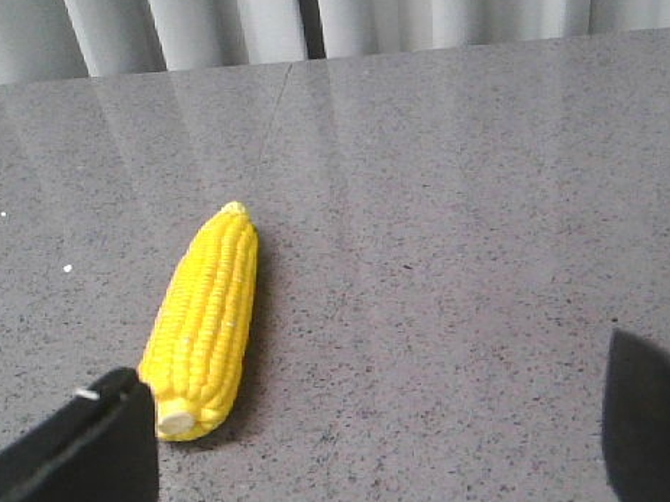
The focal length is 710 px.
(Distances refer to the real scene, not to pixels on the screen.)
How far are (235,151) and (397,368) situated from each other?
28.9 cm

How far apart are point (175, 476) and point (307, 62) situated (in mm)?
490

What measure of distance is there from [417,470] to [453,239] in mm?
174

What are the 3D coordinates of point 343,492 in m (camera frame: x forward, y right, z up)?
(0.326, 0.004, -0.108)

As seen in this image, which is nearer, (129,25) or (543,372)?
(543,372)

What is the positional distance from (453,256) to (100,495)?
0.366 meters

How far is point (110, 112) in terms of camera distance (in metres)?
0.693

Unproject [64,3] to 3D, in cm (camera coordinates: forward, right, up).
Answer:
(75.4, -28.2, 25.9)

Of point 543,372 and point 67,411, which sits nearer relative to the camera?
point 67,411

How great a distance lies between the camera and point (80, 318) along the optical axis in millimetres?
446

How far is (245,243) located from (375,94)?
27.7cm

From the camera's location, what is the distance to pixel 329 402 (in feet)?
1.203

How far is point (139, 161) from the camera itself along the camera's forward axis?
60.4 centimetres

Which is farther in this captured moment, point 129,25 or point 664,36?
point 129,25

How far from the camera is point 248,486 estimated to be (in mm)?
335

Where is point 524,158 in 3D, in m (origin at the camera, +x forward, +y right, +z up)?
(0.527, 0.142, 0.070)

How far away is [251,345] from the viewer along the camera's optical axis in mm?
409

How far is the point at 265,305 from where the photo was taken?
43.4 centimetres

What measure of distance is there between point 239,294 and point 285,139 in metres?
0.244

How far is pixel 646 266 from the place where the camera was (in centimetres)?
41.5

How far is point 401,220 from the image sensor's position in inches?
19.14

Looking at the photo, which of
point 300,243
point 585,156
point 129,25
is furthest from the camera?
point 129,25

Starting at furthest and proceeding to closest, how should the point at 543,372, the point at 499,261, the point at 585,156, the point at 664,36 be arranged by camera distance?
the point at 664,36 > the point at 585,156 > the point at 499,261 > the point at 543,372
